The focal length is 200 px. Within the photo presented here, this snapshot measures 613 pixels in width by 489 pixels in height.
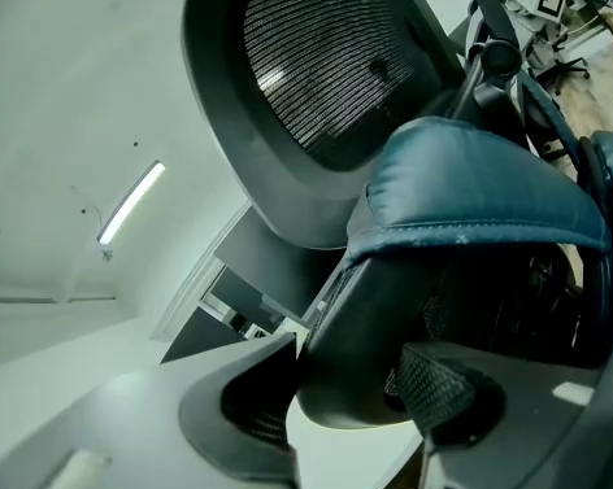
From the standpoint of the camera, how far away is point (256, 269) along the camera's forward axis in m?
0.496

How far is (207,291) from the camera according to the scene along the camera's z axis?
3284mm

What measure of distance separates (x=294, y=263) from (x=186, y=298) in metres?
3.367

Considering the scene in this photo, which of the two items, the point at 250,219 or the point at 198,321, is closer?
the point at 250,219

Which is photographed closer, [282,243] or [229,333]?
[282,243]

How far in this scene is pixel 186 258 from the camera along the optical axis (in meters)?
3.106

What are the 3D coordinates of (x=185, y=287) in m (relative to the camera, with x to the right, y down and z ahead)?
(-2.010, 0.690, 3.038)

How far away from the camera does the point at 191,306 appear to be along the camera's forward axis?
10.508ft

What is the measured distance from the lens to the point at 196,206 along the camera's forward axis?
3.110 meters

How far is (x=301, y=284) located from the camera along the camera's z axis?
0.490m

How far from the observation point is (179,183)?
9.395 feet

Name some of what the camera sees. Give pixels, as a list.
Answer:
- mesh backrest (317,73)

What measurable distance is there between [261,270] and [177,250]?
3.296m

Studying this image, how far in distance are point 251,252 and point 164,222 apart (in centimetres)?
331.6

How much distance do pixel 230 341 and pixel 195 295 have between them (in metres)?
2.848

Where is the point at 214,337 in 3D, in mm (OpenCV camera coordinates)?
(-425, 418, 827)

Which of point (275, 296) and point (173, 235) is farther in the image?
point (173, 235)

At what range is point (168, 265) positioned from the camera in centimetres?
305.7
